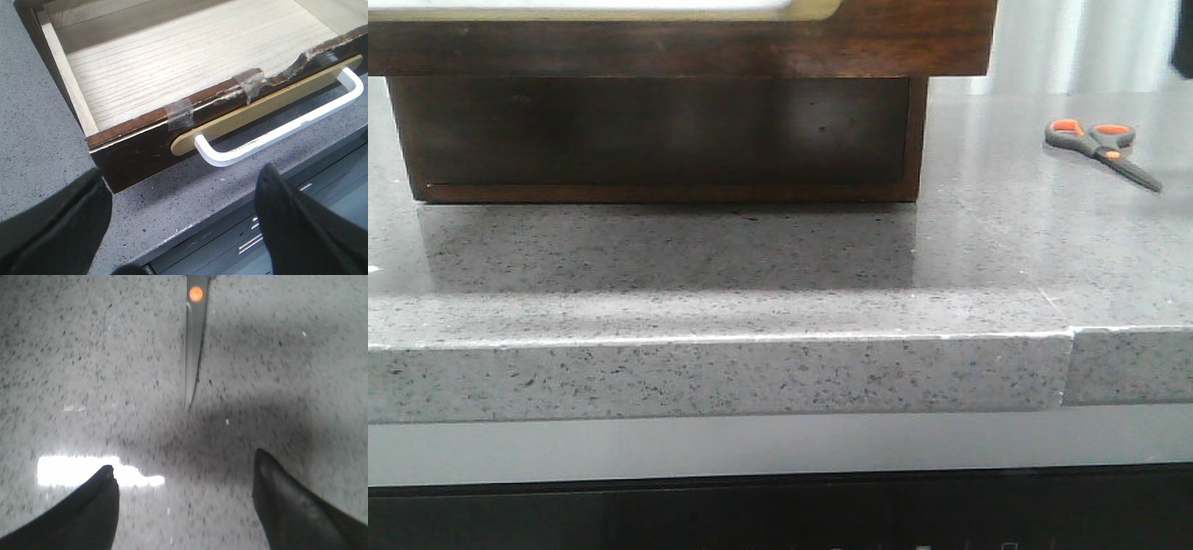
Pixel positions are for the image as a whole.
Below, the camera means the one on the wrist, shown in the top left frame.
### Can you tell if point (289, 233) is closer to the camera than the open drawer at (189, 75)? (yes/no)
yes

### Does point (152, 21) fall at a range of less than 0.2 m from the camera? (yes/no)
no

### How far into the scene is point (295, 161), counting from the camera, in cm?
37.1 cm

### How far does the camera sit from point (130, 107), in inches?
11.3 in

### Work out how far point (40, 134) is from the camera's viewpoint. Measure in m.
0.409 m

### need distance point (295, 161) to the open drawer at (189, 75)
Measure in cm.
18.4 cm

